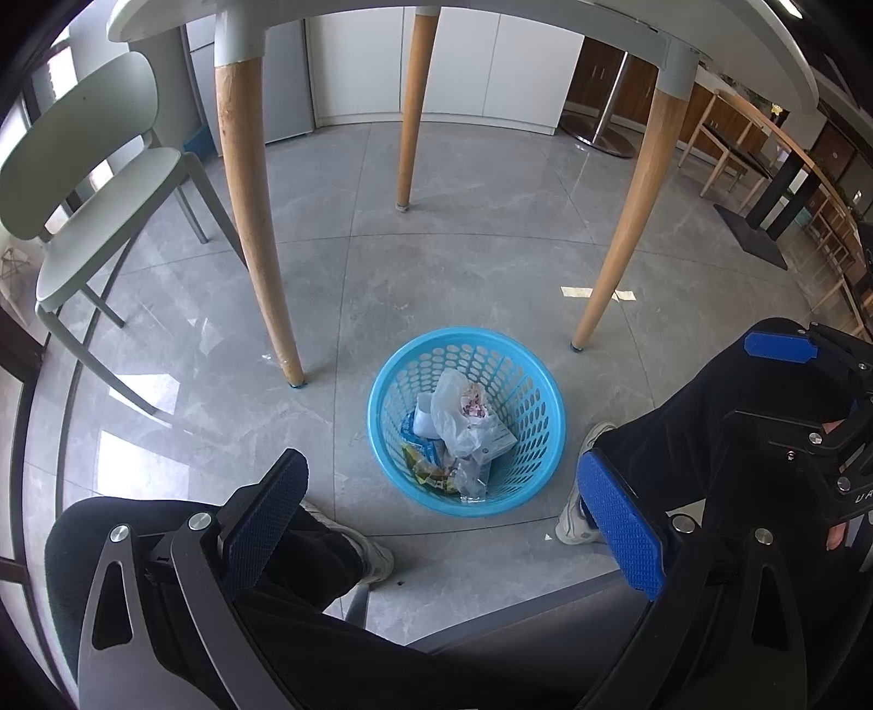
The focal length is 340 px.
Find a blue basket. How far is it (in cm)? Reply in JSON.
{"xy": [519, 385], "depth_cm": 48.3}
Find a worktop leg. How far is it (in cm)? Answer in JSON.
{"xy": [413, 77], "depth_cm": 51.6}
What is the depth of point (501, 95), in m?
1.12
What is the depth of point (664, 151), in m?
0.33
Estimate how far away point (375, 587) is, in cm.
48.9
